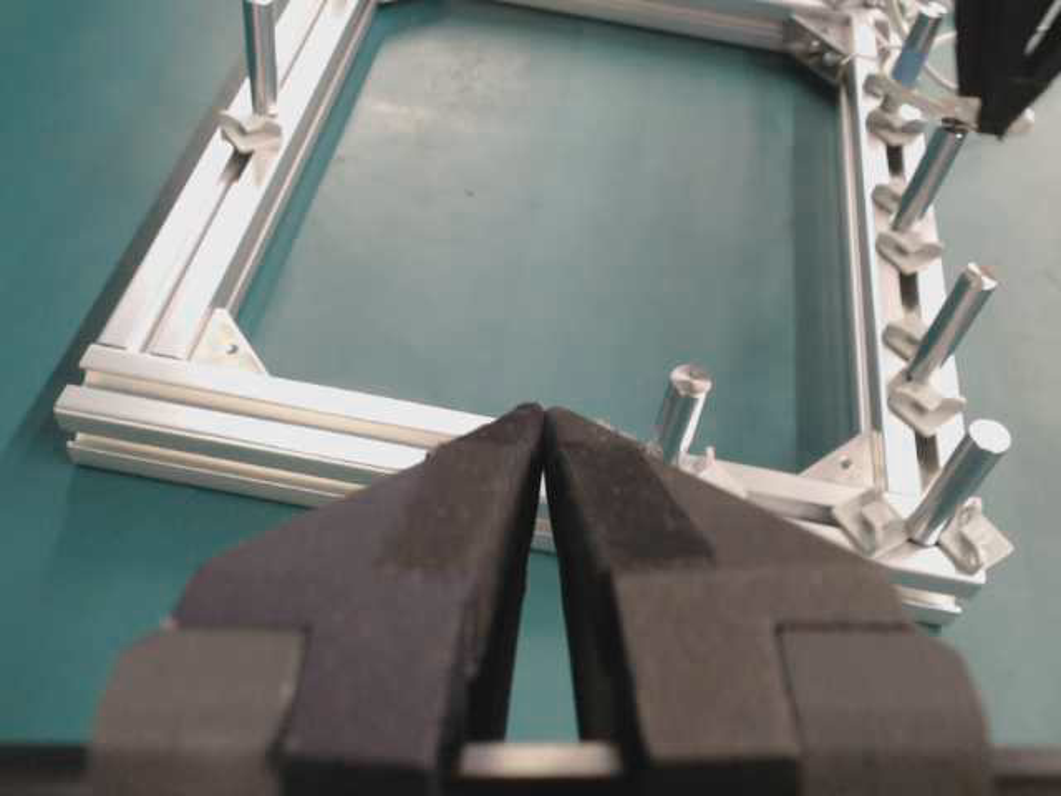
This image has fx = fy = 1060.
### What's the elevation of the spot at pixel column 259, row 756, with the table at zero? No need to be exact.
Its height is 25 cm.

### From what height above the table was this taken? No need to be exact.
The camera is at 31 cm.

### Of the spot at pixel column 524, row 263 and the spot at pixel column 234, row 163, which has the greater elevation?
It's the spot at pixel column 234, row 163.

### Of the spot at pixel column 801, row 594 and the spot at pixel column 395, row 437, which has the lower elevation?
It's the spot at pixel column 395, row 437.

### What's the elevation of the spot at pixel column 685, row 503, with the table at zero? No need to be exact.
Its height is 24 cm.

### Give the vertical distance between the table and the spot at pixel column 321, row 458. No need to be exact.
Its height is 3 cm.

